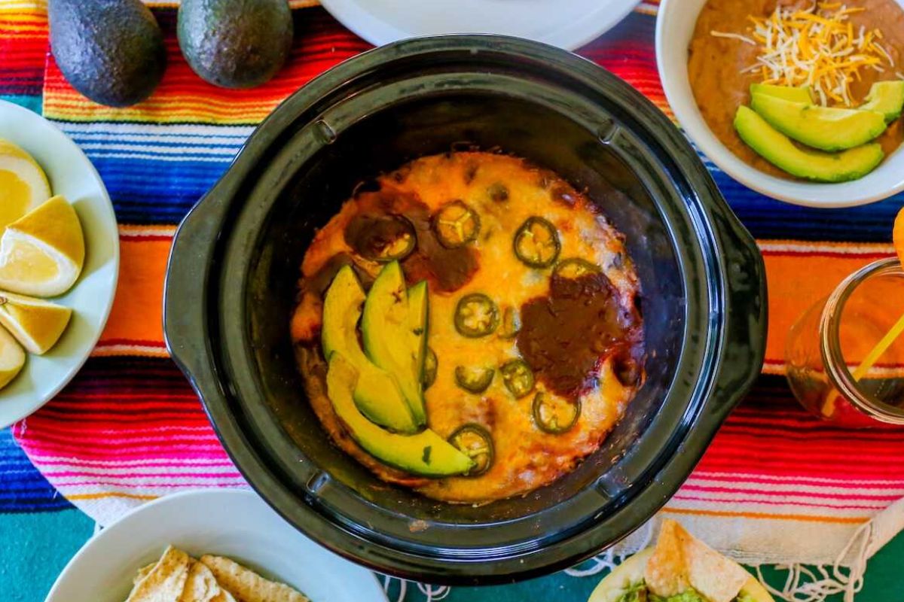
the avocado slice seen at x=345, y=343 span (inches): 3.5
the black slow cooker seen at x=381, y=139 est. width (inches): 12.0
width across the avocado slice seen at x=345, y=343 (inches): 0.9
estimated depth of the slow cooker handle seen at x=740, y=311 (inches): 26.2
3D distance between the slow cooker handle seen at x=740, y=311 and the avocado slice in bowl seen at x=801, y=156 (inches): 5.4
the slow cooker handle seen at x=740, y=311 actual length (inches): 4.4
